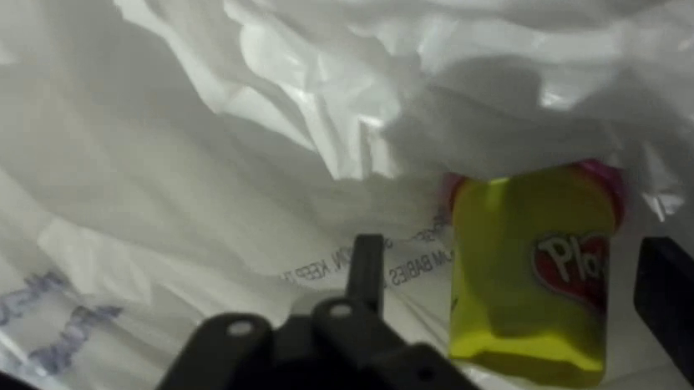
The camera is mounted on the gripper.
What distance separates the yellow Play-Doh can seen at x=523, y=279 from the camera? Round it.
15 centimetres
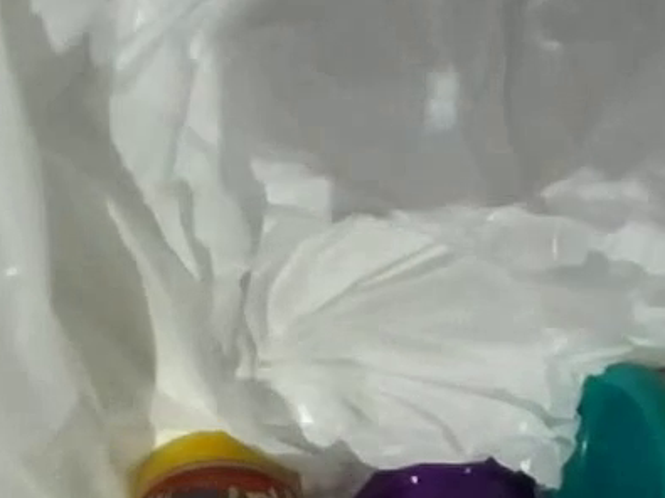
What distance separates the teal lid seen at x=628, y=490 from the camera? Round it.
24 centimetres
